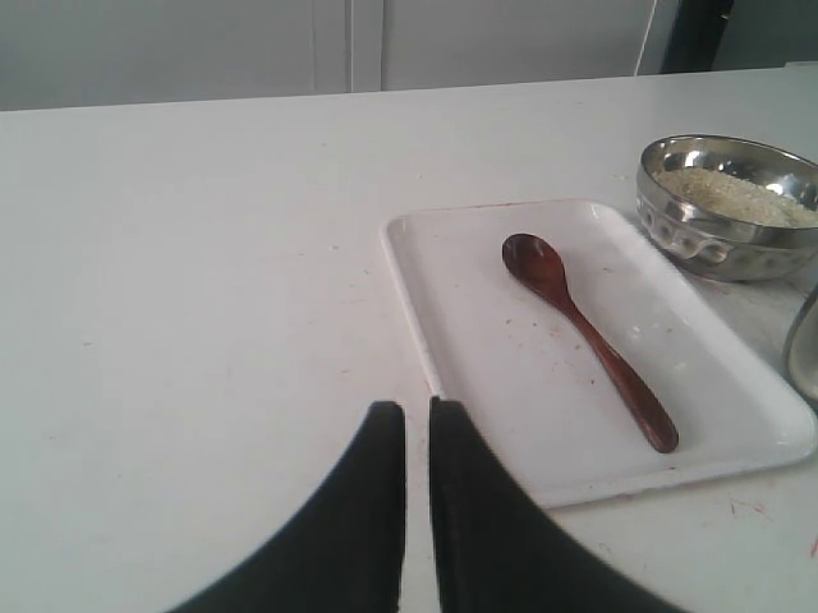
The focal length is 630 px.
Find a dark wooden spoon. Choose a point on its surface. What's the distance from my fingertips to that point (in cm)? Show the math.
Where the fingertips would meet: at (415, 445), depth ≈ 12.0 cm
Dark wooden spoon: at (586, 333), depth ≈ 43.0 cm
Ahead = object depth - fingertip depth = 43.0 - 12.0 = 31.0 cm
Right of the fingertips ≈ 12.1 cm
Down from the fingertips ≈ 0.6 cm
Total distance = √(ahead² + right² + down²) = √(31.0² + 12.1² + 0.6²) = 33.3 cm
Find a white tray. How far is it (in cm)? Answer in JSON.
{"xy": [473, 331], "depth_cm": 43.2}
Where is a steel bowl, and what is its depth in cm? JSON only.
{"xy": [716, 242], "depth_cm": 46.1}
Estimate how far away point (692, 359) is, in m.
0.425
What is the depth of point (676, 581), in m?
0.305
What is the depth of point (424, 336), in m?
0.417
